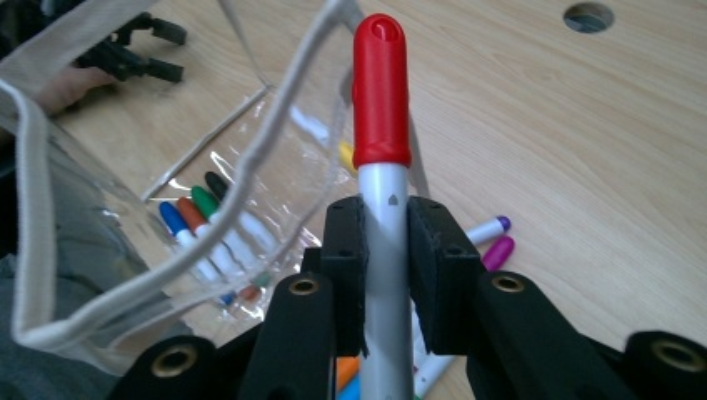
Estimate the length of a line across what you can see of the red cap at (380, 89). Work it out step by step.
Real span: about 1.8 cm
Opposite edges: (352, 90), (407, 89)
Apparent span = sqrt((407 - 352)^2 + (90 - 89)^2) = 55 px
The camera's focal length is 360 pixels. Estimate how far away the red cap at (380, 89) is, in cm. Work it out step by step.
Distance from the camera = focal length * real span / apparent span = 360 * 1.8 / 55 = 11.8 cm
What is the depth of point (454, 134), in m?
0.359
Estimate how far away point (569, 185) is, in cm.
31.6
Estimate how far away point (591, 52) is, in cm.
37.3
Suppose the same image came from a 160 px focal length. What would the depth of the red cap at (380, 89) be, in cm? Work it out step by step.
Distance from the camera = focal length * real span / apparent span = 160 * 1.8 / 55 = 5.2 cm
